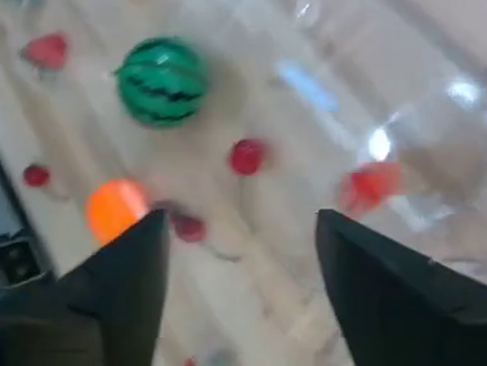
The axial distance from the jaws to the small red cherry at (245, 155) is 16.7 cm.
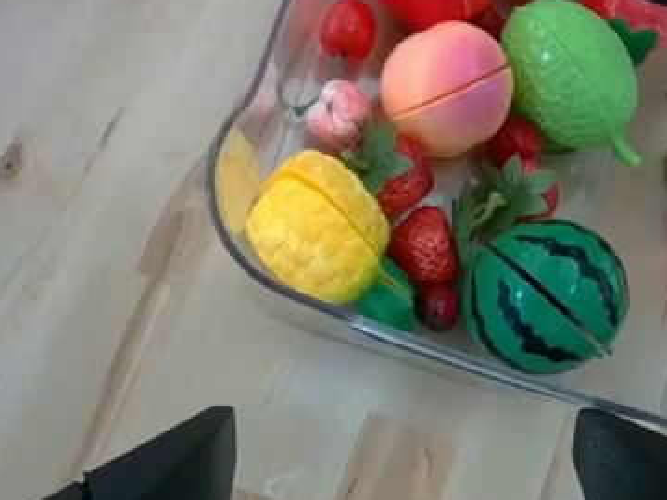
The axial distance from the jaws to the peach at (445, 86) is 15.1 cm.
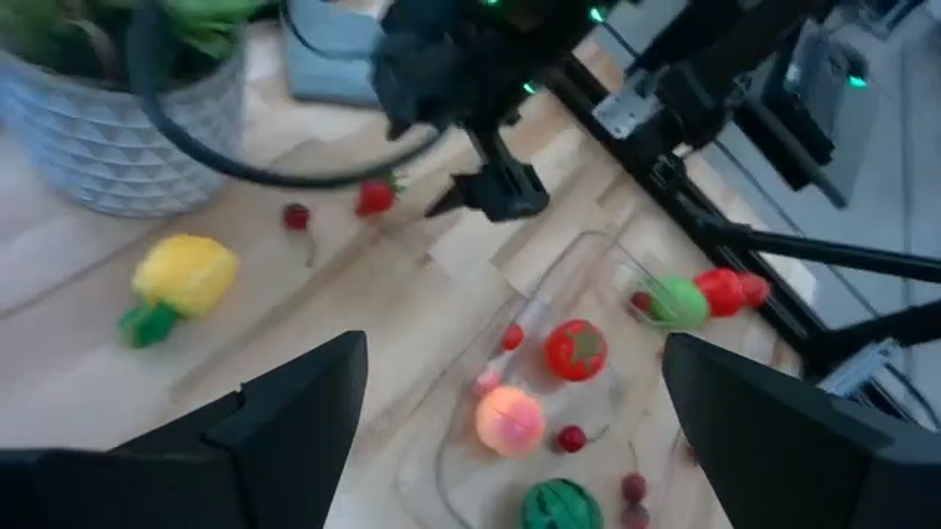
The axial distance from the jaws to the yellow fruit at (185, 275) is 17.8 cm.
